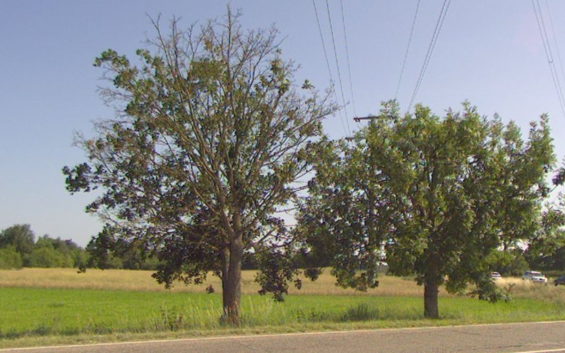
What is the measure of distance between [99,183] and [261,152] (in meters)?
3.96

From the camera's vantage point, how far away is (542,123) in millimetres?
17744

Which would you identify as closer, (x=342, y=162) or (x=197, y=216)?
(x=197, y=216)

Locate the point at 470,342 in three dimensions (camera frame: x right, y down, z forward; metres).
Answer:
(3.14, 2.66, 10.44)

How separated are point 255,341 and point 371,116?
8306 mm

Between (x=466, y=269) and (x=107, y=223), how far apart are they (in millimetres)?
10353

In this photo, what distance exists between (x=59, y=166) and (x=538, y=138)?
12.2 meters

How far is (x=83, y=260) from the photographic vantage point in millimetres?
14188

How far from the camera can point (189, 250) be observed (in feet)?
53.8

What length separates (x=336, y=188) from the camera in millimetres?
19061

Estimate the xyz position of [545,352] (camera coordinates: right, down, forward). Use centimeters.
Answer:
(407, 261, 968)

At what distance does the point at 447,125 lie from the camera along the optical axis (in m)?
16.7

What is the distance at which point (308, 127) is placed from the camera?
16.5 m

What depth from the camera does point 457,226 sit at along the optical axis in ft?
53.9

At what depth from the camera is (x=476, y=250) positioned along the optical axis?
19.9 metres

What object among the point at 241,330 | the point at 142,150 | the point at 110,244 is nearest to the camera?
the point at 241,330

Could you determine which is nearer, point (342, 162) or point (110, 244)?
point (110, 244)

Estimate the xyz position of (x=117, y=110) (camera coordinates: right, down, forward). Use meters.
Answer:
(-3.15, -1.20, 12.36)

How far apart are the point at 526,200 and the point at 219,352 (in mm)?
11009

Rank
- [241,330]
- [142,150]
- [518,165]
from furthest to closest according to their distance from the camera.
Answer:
[518,165]
[142,150]
[241,330]

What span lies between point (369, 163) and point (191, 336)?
28.5 ft

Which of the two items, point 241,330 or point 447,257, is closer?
point 241,330

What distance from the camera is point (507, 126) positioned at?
17324 millimetres
